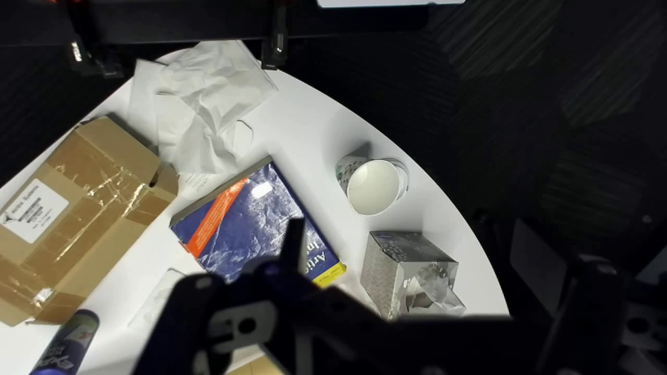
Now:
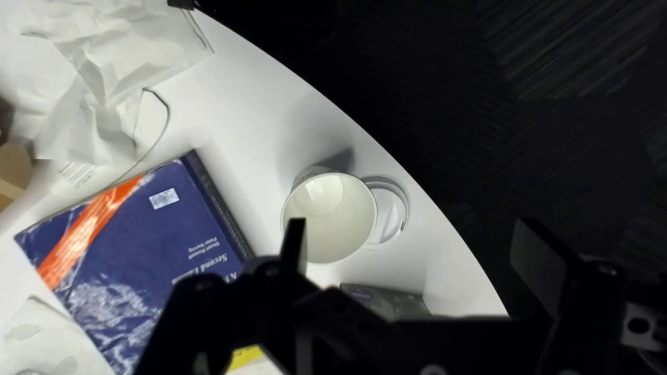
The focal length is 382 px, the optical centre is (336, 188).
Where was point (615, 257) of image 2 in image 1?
[547, 196]
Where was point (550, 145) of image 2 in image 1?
[488, 113]
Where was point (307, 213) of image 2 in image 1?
[347, 188]
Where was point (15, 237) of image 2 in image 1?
[169, 226]
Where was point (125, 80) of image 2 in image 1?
[226, 116]
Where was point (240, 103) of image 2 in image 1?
[297, 121]
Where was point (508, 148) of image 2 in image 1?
[457, 119]
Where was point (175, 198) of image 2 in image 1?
[269, 188]
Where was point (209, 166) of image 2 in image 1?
[279, 165]
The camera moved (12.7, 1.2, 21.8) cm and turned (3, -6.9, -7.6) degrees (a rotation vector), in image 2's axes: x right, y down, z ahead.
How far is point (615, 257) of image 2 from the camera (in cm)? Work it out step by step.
In image 1: (547, 196)
Lens distortion: small
Corrected for the turn = (547, 196) rotated by (-3, 6.9, 7.6) degrees = (608, 251)
Parallax in x = 608 - 615 = -7 px, too small to triangulate
Estimated depth ~ 145.6 cm
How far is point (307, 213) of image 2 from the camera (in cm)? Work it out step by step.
In image 1: (347, 188)
Lens distortion: small
Corrected for the turn = (347, 188) rotated by (-3, 6.9, 7.6) degrees = (392, 213)
Parallax in x = 392 - 307 = 85 px
Pixels from centre = 392 - 336 = 56 px
Depth = (focal length * move right - pixels from centre * move ahead) / parallax = (382 * 12.7 - 56 * 21.8) / 85 = (4851.4 - 1220.8) / 85 = 3630.6 / 85 = 42.7 cm
